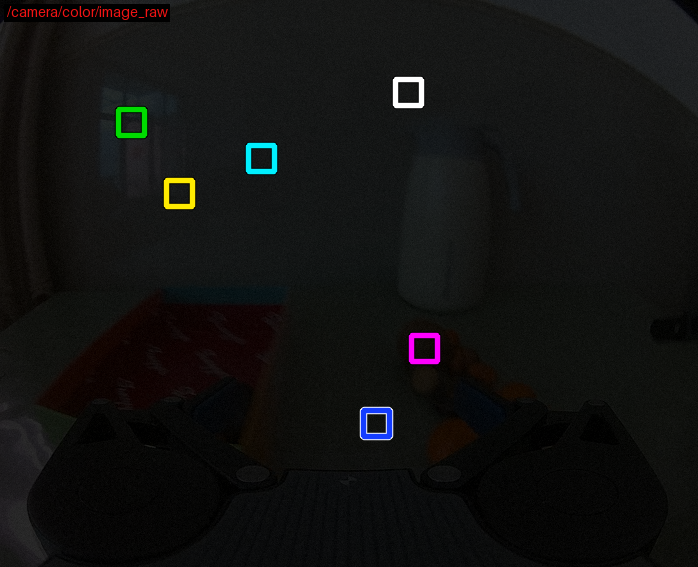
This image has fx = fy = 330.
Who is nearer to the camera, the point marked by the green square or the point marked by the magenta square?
point marked by the magenta square
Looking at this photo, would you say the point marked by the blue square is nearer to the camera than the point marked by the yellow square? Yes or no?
Yes
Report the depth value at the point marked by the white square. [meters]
0.440
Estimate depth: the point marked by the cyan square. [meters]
0.473
